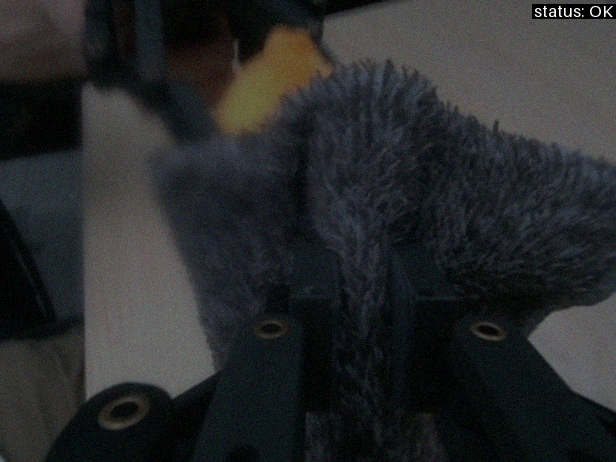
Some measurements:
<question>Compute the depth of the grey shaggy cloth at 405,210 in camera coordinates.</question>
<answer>Approximately 86 mm.</answer>
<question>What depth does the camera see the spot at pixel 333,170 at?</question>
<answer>Approximately 84 mm.</answer>
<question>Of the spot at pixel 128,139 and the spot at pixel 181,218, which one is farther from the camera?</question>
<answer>The spot at pixel 128,139.</answer>
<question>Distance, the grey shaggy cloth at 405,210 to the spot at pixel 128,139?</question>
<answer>Approximately 358 mm.</answer>
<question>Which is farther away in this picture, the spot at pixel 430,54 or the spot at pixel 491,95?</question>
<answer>The spot at pixel 430,54.</answer>
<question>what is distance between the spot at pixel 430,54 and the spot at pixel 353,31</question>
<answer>Approximately 105 mm.</answer>
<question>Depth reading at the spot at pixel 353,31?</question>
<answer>Approximately 488 mm.</answer>
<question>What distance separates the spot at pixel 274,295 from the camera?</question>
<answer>Approximately 85 mm.</answer>
